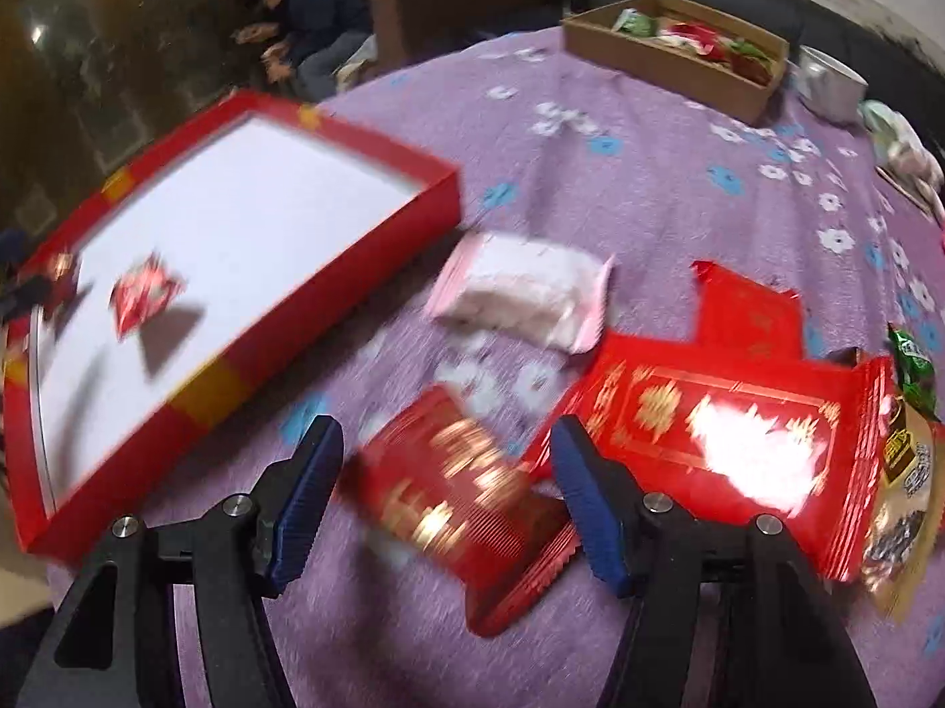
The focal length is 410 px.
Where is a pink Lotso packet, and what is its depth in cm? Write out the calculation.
Position in the image: (542, 292)
Edge pixels: (444, 268), (605, 309)
Span in pixels = √((605 - 444)² + (309 - 268)²) = 166 px
Real span ≈ 6.5 cm
Distance from the camera = focal length · real span / span in pixels = 410 · 6.5 / 166 = 16.1 cm
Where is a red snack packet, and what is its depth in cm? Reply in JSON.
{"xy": [431, 476], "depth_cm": 11.1}
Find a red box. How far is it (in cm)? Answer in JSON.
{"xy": [364, 198], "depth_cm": 20.7}
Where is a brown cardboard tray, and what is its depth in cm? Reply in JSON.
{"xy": [591, 38], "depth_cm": 29.4}
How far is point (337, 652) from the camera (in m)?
0.093
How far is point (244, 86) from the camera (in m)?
2.391
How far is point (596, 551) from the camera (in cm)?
7.2
